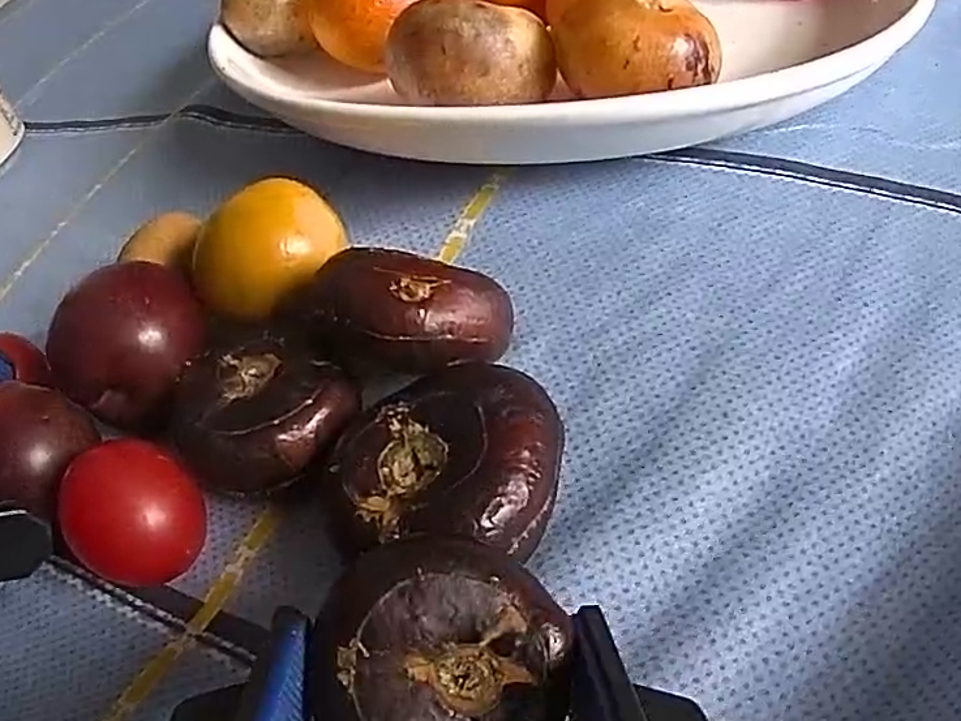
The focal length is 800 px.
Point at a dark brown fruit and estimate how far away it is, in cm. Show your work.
Location: (433, 646)
Edge pixels: (307, 674), (569, 674)
Apparent size = 569 − 307 = 262 px
Physical size ≈ 3.7 cm
Depth = focal length × physical size / apparent size = 800 × 3.7 / 262 = 11.3 cm
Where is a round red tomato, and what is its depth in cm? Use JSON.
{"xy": [128, 500], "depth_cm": 14.6}
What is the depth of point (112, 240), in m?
0.247
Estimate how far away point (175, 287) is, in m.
0.177
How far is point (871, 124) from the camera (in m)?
0.199
